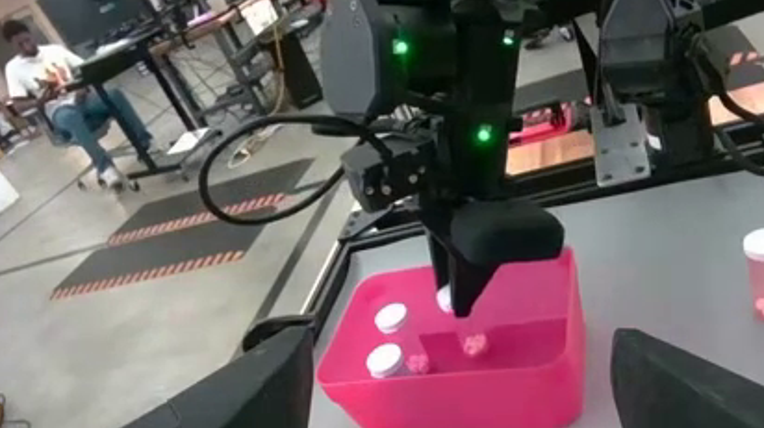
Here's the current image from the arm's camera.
Query: If the gripper wants to line up with the pink bin seen at (505, 391), which way should it move laterally? Format: JSON
Result: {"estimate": "right"}
Query: robot gripper, reach the pink bin seen at (505, 391): which vertical image direction? Format: JSON
Result: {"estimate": "down"}
